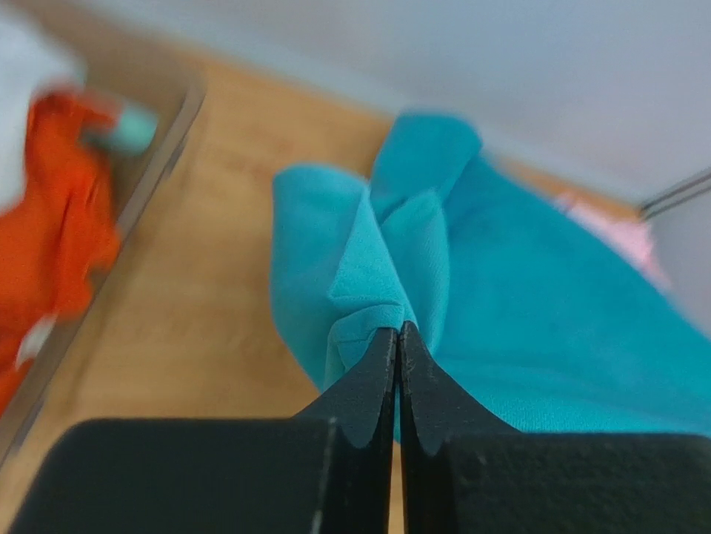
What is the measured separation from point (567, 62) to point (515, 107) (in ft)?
0.325

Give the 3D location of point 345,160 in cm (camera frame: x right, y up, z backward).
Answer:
(-1.1, 13.1, -59.6)

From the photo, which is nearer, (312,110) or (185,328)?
(185,328)

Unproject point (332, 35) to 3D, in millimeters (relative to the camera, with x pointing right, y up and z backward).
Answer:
(-26, 276, -579)

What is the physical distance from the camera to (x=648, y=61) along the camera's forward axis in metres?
0.571

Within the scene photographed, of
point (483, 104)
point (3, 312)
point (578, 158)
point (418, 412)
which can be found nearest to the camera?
point (418, 412)

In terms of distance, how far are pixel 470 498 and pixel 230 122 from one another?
561 mm

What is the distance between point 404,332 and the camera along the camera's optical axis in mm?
133

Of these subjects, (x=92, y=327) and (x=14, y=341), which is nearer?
(x=14, y=341)

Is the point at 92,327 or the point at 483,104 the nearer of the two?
the point at 92,327

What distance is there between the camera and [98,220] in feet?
1.172

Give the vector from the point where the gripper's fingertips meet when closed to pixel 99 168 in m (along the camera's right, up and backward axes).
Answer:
(-0.206, 0.095, -0.233)

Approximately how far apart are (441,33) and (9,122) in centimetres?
44.7

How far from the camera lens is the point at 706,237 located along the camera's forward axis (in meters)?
0.777

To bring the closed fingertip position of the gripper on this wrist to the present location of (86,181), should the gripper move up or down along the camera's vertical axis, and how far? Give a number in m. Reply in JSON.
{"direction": "up", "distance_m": 0.080}

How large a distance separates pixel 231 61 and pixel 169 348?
0.340m

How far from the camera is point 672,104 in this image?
2.092 ft

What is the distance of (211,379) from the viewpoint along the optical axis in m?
0.444

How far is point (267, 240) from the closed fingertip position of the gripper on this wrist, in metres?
0.383

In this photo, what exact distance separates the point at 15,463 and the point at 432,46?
1.892ft

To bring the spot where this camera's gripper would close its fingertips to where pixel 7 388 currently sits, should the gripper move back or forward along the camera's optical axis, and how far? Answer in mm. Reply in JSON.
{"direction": "forward", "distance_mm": 172}

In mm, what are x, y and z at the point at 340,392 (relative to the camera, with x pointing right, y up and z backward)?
(-3, -24, -91)

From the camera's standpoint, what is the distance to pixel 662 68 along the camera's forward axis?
0.579m

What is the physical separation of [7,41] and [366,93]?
38.7 centimetres

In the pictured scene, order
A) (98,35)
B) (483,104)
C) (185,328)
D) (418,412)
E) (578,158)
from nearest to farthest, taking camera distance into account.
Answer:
(418,412)
(185,328)
(98,35)
(483,104)
(578,158)

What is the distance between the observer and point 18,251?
30.9cm

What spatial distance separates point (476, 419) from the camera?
0.078m
